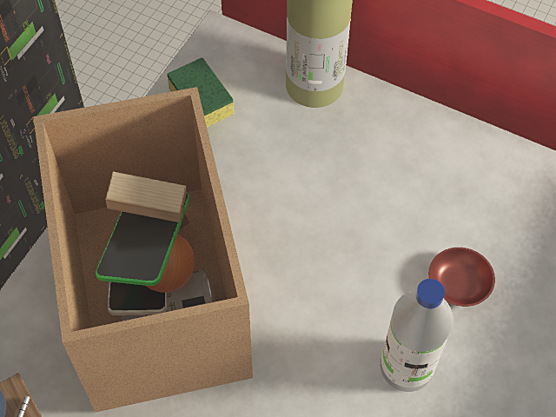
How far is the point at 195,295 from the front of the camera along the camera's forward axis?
1.213m

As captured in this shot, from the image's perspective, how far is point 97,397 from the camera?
1164 millimetres

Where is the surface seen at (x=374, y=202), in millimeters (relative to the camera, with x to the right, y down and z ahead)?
(136, -8, 1362)

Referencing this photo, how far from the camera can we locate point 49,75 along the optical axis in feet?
6.121

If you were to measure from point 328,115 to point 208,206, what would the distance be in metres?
0.263

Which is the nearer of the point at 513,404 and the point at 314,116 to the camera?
the point at 513,404

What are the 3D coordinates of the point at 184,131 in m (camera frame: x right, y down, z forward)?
(-0.120, -0.099, 1.243)

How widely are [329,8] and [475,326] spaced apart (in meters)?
0.457

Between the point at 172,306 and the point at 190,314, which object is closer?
the point at 190,314

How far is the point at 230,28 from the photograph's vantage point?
5.006 feet

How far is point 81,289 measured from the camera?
1.225 meters

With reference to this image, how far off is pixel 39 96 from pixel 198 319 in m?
0.961

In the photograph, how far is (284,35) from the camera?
1.592 meters

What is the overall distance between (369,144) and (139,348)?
1.672ft

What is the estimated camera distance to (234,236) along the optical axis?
133.3 cm

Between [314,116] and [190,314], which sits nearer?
[190,314]

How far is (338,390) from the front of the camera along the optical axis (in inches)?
48.03
